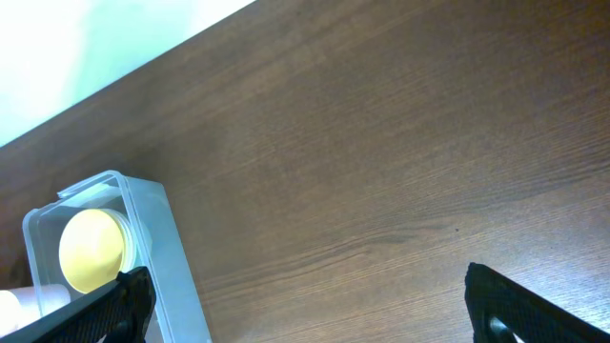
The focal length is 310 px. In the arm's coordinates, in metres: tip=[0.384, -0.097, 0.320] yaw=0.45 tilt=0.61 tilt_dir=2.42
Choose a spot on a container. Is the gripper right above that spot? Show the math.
Container: at (130, 195)
Where the gripper would land: (366, 227)
Offset right in the picture: about -0.302 m
Offset up in the picture: about 0.038 m
Picture right, in the arm's axes = (cos(yaw), sin(yaw)) = (cos(0.45), sin(0.45)) = (0.900, 0.435)
Picture up, in the arm's axes = (-sin(yaw), cos(yaw)) = (-0.435, 0.900)
Move = offset right * picture right + offset up * picture up = -0.302 * (0.900, 0.435) + 0.038 * (-0.435, 0.900) = (-0.288, -0.097) m
Target = tip + move = (0.384, -0.097) + (-0.288, -0.097) = (0.096, -0.194) m
Distance to move = sqrt((-0.288)^2 + (-0.097)^2) = 0.304 m
Lined up (within 0.02 m)? 0.304 >= 0.02, so no
